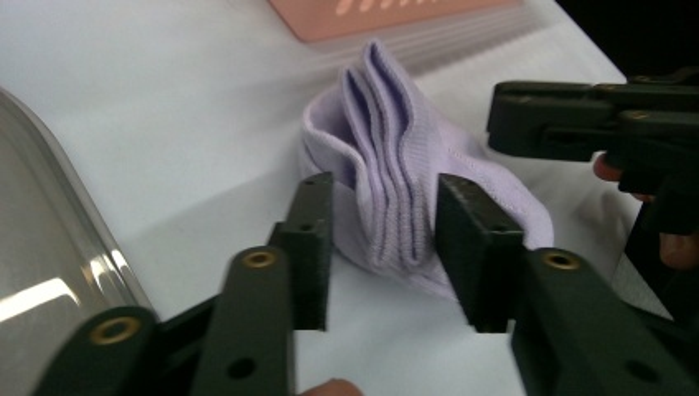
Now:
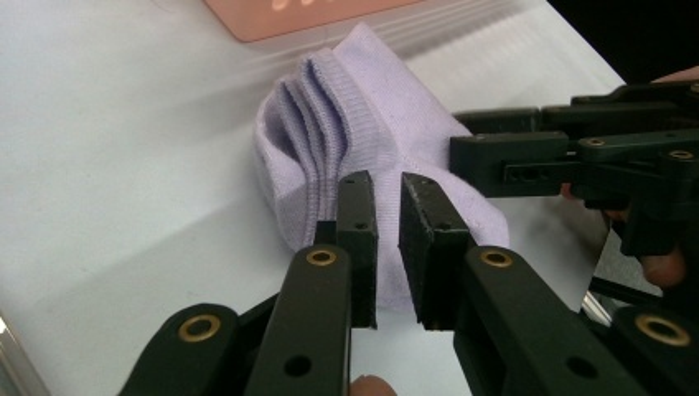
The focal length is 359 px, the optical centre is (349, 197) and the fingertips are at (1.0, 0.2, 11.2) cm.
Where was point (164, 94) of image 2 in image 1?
[235, 84]
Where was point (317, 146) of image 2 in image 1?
[377, 127]
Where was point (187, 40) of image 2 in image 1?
[255, 37]
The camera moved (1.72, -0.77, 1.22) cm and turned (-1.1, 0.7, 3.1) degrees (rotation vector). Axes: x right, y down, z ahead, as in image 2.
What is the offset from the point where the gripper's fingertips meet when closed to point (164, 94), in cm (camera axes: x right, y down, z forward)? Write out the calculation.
Same point in image 1: (235, 84)
Lens distortion: small
Without the rotation = (235, 84) rotated by (1.1, -0.7, -3.1) degrees = (223, 82)
Shift in x = 223 - 164 = 59 px
Pixels from centre = 223 - 349 = -126 px
Depth = (focal length × move right - pixels from centre × move ahead) / shift = (359 × 1.72 - (-126) × 1.22) / 59 = (617.48 - (-153.72)) / 59 = 771.2 / 59 = 13.1 cm
Right of the camera = (x - centre x) × depth / focal length = (164 - 349) × 13.1 / 359 = -6.8 cm
Down from the camera = (y - centre y) × depth / focal length = (94 - 197) × 13.1 / 359 = -3.8 cm
Offset = (right, down, depth) - fingertips = (-6.8, -3.8, 13.1) - (1.0, 0.2, 11.2) = (-7.8, -4.0, 1.9) cm
If I closed now, would that point be between the fingertips? no
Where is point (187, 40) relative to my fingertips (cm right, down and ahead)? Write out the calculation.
Same point in image 1: (255, 37)
Lens distortion: small
Without the rotation = (255, 37) rotated by (1.1, -0.7, -3.1) degrees = (241, 34)
Shift in x = 241 - 187 = 54 px
Pixels from centre = 241 - 349 = -108 px
Depth = (focal length × move right - pixels from centre × move ahead) / shift = (359 × 1.72 - (-108) × 1.22) / 54 = (617.48 - (-131.76)) / 54 = 749.24 / 54 = 13.9 cm
Right of the camera = (x - centre x) × depth / focal length = (187 - 349) × 13.9 / 359 = -6.3 cm
Down from the camera = (y - centre y) × depth / focal length = (40 - 197) × 13.9 / 359 = -6.1 cm
Offset = (right, down, depth) - fingertips = (-6.3, -6.1, 13.9) - (1.0, 0.2, 11.2) = (-7.3, -6.3, 2.7) cm
If I closed now, would that point be between the fingertips? no
